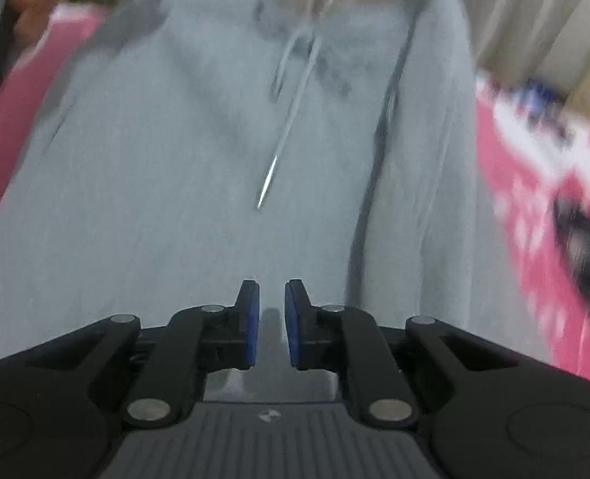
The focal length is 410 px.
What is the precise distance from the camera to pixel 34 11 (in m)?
0.157

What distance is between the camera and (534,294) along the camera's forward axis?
0.875 feet

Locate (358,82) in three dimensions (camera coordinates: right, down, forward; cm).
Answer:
(5.0, -11.9, 29.3)

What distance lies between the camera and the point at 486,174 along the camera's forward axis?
0.319 m

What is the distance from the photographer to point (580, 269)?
0.280m

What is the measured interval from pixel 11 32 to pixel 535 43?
134.7cm

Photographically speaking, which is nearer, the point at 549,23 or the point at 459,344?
the point at 459,344

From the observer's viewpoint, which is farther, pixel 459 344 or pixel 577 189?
pixel 577 189

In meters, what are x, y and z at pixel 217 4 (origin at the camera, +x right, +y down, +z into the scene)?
(-0.062, -0.195, 0.293)

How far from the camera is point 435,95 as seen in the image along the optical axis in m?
0.231

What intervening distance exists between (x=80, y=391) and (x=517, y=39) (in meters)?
1.346

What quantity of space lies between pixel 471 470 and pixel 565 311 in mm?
290

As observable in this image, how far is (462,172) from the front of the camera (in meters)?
0.207

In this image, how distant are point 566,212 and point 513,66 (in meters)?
1.032

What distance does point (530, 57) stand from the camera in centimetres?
104.8

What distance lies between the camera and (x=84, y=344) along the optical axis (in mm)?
78

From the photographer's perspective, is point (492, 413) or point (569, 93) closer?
point (492, 413)
